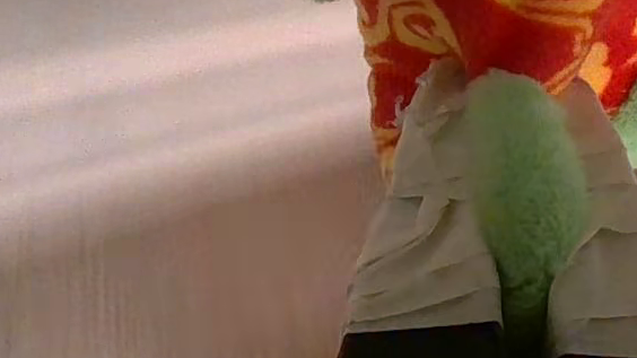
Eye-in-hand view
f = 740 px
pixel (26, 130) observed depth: 26.9 cm
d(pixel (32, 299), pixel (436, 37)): 27.7 cm
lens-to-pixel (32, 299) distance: 34.9 cm
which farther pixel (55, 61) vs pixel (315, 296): pixel (315, 296)
